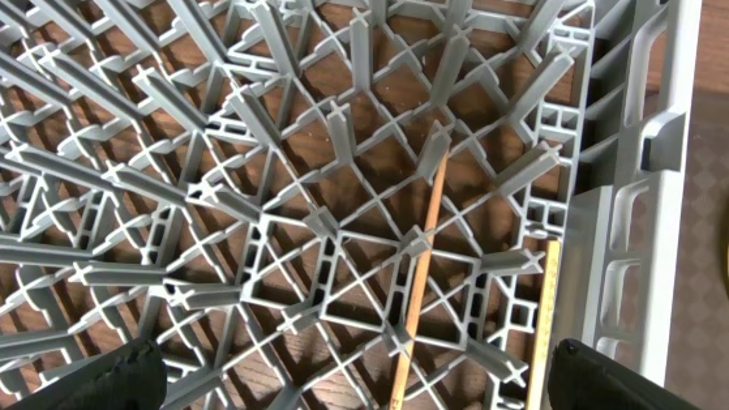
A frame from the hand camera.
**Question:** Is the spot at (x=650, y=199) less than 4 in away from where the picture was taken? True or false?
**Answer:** false

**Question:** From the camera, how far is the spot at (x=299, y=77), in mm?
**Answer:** 310 mm

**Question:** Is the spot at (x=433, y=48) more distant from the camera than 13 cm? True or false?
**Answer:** true

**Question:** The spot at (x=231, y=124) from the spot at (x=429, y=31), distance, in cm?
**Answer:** 16.2 cm

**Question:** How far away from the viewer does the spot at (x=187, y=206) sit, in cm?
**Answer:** 29.0 cm

